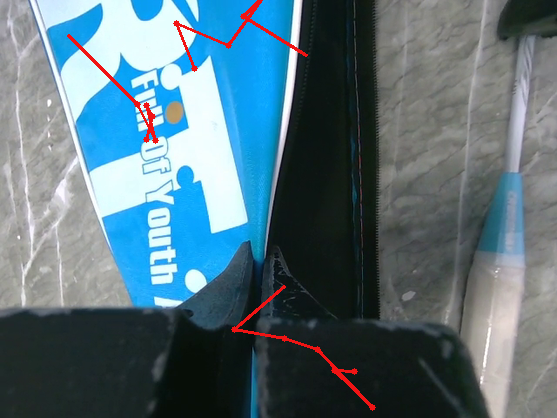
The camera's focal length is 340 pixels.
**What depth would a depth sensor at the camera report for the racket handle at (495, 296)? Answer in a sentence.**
The range from the camera to the racket handle at (495, 296) is 17.9 centimetres.

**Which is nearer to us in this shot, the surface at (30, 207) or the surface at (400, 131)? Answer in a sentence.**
Measured from the camera, the closer of the surface at (30, 207) and the surface at (400, 131) is the surface at (400, 131).

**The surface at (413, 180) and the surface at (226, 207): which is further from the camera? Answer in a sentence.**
From the camera's viewpoint, the farther of the surface at (413, 180) and the surface at (226, 207) is the surface at (413, 180).

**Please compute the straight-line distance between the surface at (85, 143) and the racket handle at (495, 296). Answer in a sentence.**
Between the surface at (85, 143) and the racket handle at (495, 296), the distance is 25.3 centimetres.

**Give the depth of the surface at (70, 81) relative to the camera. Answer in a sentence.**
Along the camera's viewing axis, the surface at (70, 81) is 21.2 centimetres out.

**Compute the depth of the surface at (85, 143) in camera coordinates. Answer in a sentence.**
The picture puts the surface at (85, 143) at a depth of 21.1 centimetres.

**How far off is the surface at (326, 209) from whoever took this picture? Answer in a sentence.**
Looking through the camera, the surface at (326, 209) is about 20.0 centimetres away.

